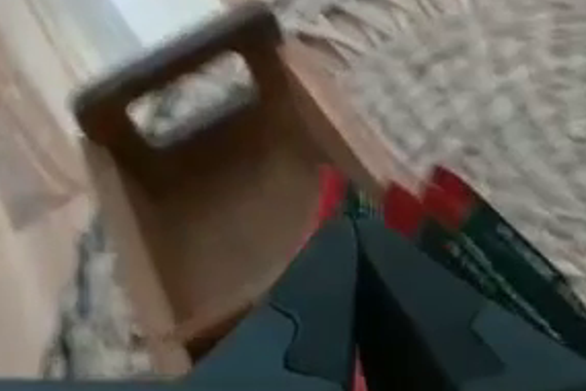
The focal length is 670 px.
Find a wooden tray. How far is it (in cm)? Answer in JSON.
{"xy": [206, 192], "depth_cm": 23.7}
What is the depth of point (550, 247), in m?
0.204
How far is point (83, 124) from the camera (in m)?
0.203
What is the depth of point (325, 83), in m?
0.202
